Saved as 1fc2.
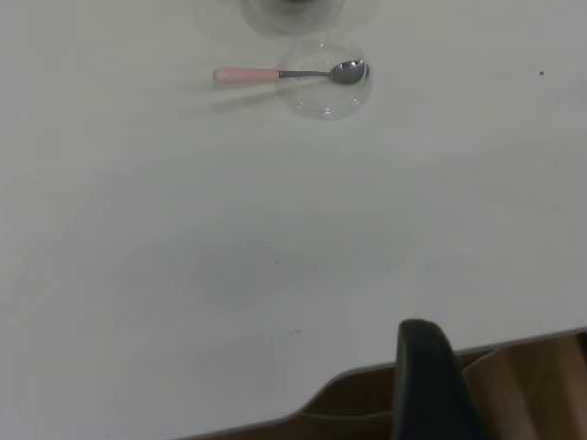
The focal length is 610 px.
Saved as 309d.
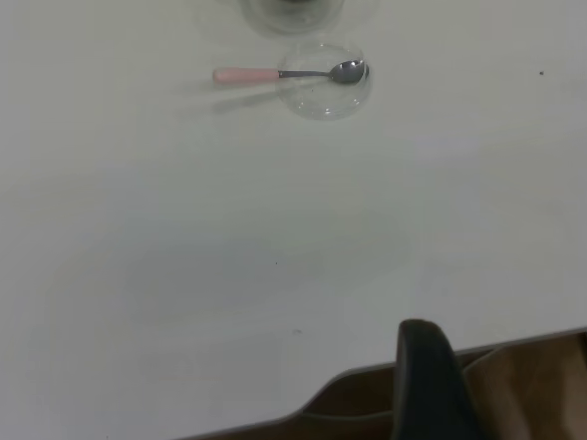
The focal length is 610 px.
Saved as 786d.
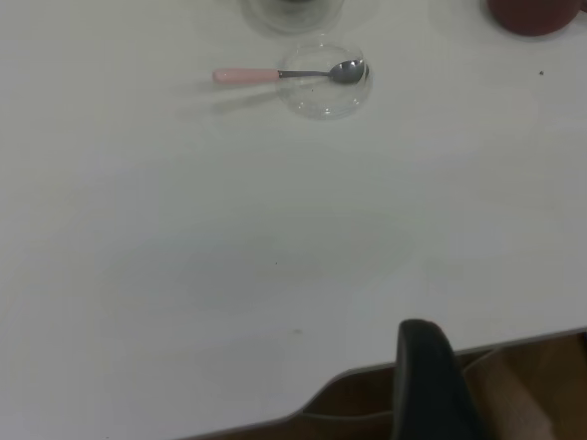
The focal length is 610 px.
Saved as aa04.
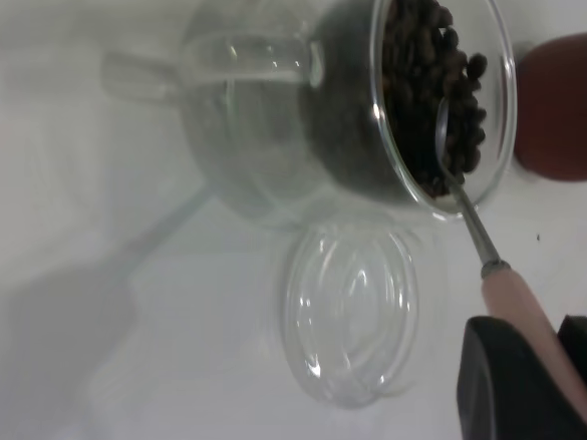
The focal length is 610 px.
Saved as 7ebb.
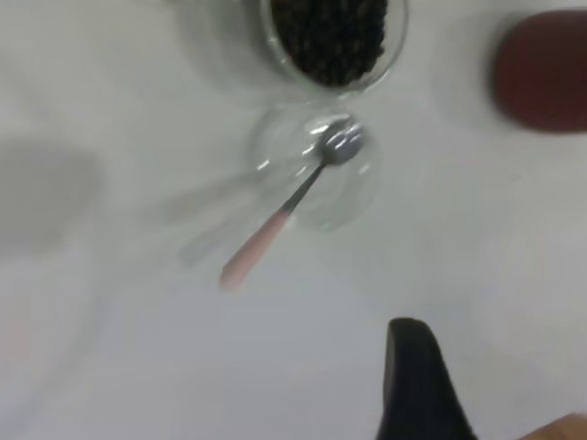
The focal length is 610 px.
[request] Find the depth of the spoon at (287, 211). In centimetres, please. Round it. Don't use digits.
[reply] forty centimetres
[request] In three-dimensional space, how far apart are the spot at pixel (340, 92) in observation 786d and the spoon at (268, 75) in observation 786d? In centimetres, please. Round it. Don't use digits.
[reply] seven centimetres
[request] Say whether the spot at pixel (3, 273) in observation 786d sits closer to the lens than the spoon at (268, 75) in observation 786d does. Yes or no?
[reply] yes
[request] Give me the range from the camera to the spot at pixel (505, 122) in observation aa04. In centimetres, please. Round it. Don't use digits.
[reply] twenty-four centimetres
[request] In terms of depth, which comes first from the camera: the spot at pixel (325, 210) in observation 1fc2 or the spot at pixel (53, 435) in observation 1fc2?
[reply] the spot at pixel (53, 435) in observation 1fc2
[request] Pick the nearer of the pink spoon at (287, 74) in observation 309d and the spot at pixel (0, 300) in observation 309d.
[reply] the spot at pixel (0, 300) in observation 309d
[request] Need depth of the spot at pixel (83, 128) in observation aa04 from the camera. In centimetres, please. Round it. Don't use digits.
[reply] twenty centimetres
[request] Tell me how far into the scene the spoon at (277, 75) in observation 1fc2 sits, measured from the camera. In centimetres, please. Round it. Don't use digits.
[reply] fifty-eight centimetres
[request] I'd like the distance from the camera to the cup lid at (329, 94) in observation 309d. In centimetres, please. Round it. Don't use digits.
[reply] fifty-seven centimetres
